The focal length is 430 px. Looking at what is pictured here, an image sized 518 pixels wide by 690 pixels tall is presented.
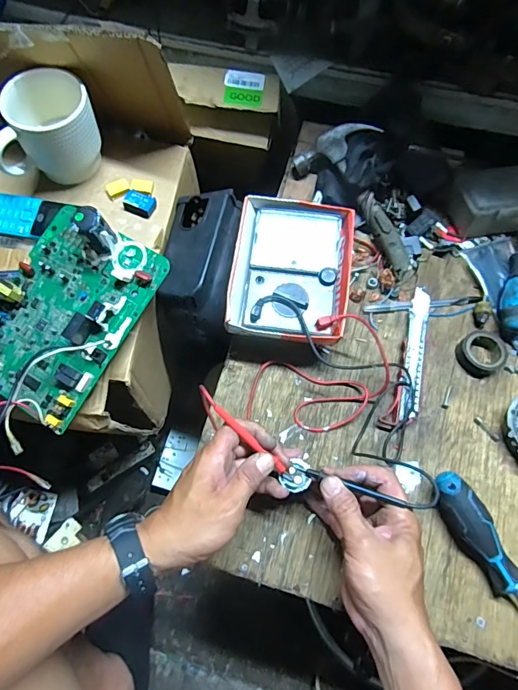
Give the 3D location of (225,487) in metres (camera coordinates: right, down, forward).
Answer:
(-0.030, 0.123, 0.373)

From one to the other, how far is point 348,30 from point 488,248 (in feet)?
1.08

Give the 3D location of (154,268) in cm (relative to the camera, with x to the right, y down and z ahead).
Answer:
(-11.0, -8.0, 44.3)

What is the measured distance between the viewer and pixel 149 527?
1.153 feet

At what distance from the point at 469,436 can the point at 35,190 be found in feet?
1.96

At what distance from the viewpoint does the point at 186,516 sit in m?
0.35

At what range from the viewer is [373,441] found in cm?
48.7

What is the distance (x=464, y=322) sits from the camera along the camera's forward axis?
0.55m

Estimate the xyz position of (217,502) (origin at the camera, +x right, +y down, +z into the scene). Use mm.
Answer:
(-36, 130, 358)

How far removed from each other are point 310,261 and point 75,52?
0.33 m

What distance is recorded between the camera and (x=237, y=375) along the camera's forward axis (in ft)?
1.67

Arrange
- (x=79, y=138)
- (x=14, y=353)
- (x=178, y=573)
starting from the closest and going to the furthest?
(x=14, y=353), (x=79, y=138), (x=178, y=573)

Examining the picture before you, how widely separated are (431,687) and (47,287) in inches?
18.81

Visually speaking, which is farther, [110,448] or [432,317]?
[110,448]

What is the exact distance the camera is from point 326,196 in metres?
0.57

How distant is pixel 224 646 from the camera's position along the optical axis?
674 millimetres

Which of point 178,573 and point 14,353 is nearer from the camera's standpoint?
point 14,353

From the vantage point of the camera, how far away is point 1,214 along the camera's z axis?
1.618 ft

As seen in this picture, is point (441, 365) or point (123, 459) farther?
point (123, 459)

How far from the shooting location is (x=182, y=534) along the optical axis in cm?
34.7

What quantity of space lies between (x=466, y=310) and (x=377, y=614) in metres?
0.37

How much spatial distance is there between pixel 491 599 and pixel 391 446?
0.16m

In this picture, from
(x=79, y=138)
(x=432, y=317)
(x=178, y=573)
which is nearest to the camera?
(x=79, y=138)
